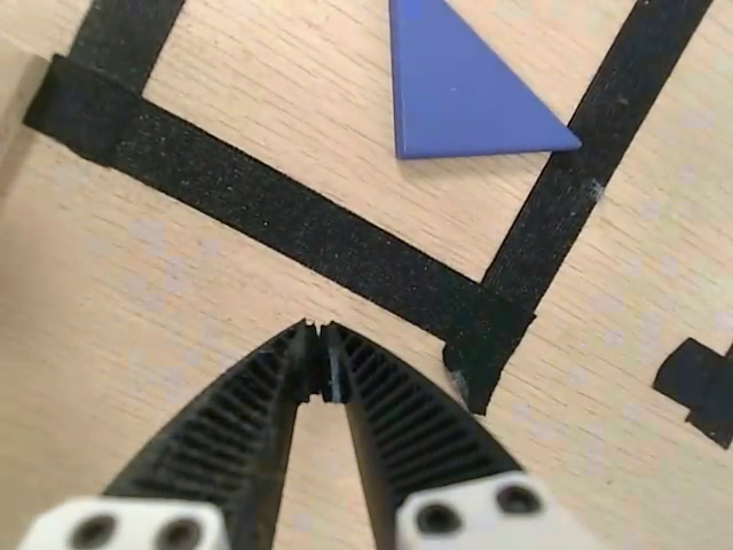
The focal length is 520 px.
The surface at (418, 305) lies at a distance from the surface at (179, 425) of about 7.2cm.
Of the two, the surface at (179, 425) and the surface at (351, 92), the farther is the surface at (351, 92).
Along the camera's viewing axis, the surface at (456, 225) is 14.1cm out.
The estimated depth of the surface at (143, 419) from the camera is 14.0cm.
